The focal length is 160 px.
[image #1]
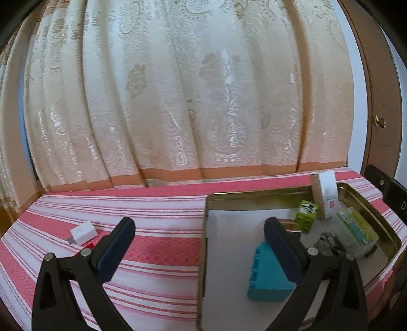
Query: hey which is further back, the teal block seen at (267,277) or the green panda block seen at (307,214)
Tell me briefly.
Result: The green panda block sits farther back.
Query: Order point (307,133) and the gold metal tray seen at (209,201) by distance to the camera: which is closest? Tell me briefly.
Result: The gold metal tray seen at (209,201).
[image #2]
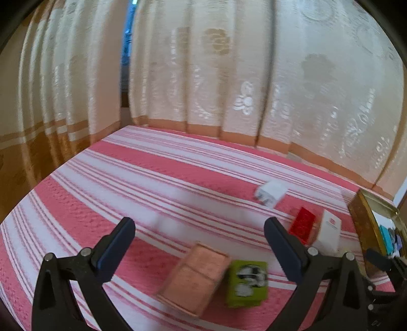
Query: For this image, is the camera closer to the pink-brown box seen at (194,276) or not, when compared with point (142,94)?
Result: yes
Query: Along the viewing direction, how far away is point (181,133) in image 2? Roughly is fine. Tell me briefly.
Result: It's 16 in away.
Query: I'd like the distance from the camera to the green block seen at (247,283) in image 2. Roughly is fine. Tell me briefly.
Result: It's about 4 in away.
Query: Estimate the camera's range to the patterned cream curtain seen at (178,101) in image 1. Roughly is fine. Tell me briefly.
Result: The camera is 12 in from the patterned cream curtain seen at (178,101) in image 1.
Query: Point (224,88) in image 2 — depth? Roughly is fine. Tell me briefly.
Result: Maybe 13 in.
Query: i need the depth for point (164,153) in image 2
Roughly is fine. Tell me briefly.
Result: It's about 12 in away.
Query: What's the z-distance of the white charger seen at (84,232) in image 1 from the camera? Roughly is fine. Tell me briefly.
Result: About 8 in from the camera.
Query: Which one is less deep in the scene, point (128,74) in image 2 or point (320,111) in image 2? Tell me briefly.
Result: Looks like point (320,111) in image 2.
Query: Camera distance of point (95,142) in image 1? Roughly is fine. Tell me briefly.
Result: 13 in, roughly.
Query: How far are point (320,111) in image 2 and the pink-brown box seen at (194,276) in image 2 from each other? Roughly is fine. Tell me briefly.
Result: Around 17 in.
